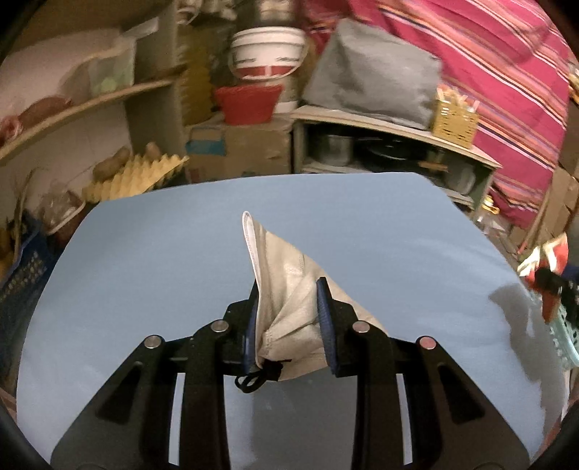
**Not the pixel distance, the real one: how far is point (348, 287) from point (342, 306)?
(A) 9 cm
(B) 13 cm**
B

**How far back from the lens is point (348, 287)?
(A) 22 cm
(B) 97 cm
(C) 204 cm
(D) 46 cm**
A

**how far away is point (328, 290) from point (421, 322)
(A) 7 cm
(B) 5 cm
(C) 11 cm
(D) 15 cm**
D

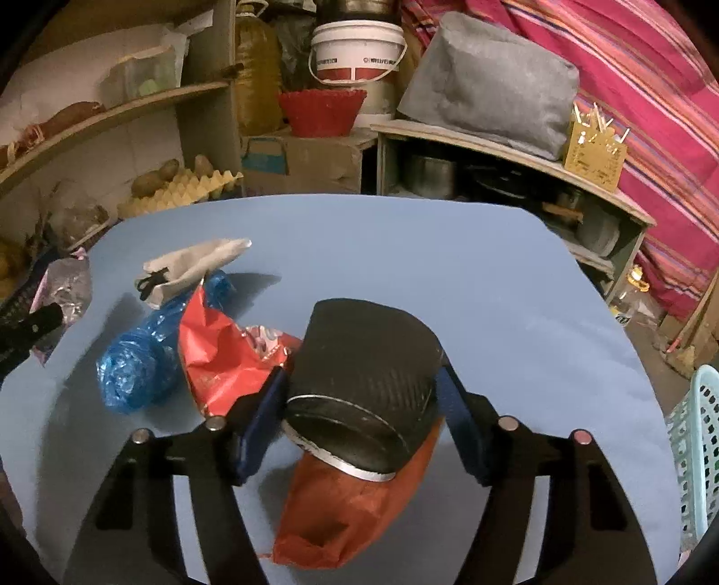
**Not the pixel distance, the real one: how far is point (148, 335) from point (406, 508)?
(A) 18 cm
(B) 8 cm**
A

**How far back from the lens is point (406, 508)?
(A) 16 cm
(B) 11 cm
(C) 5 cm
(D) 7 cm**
B

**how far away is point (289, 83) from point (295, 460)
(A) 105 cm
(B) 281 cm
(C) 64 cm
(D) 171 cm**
A

